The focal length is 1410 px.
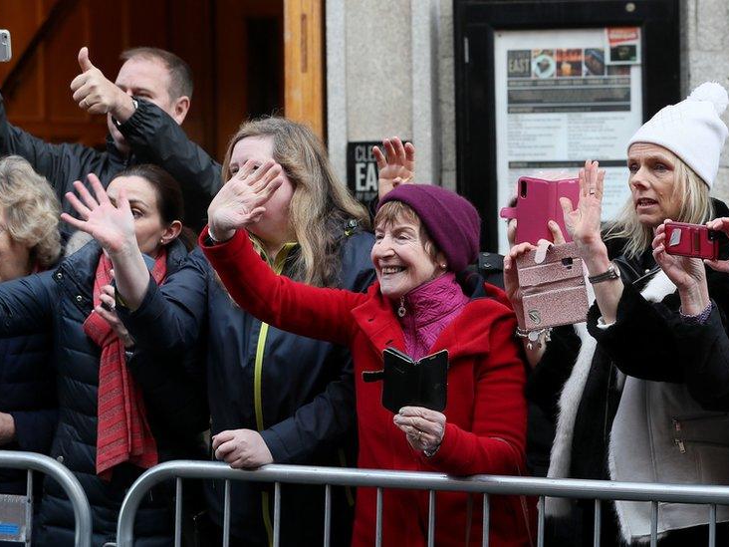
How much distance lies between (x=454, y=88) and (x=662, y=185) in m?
2.17

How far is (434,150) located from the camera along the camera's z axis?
5936mm

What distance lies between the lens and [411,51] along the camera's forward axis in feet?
19.6

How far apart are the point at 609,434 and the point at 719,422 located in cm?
30

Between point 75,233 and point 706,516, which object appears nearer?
point 706,516

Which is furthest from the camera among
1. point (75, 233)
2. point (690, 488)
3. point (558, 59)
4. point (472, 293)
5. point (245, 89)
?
point (245, 89)

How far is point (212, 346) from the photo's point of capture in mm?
4173

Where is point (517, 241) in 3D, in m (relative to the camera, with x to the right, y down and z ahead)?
(0.41, -0.09, 3.80)

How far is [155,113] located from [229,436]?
1.48 meters

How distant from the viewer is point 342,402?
159 inches

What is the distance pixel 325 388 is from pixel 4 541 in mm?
1048

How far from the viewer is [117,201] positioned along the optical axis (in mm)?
4278

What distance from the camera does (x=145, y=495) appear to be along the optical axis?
421 cm

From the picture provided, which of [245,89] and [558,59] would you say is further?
[245,89]

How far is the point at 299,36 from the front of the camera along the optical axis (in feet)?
19.9

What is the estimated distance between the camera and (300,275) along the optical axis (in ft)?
13.7

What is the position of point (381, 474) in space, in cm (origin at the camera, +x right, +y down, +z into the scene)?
(4, 50, 350)

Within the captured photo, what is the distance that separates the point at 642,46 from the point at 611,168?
52 cm

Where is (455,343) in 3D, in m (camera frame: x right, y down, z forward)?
(0.24, 0.19, 3.76)

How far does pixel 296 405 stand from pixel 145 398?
1.67 feet

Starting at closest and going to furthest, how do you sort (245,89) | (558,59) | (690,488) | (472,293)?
(690,488), (472,293), (558,59), (245,89)

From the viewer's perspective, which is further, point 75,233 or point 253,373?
point 75,233

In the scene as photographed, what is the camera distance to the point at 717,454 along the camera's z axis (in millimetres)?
3741
